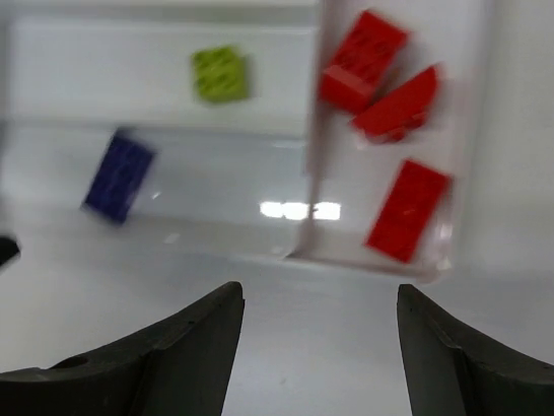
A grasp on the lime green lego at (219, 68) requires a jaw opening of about 1.4in.
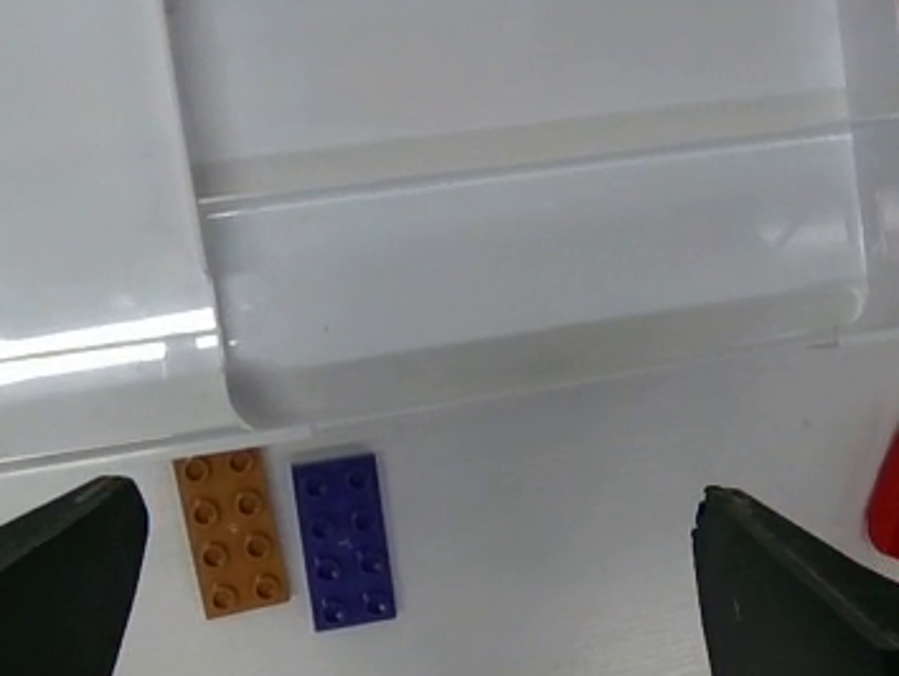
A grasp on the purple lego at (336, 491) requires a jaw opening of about 1.2in.
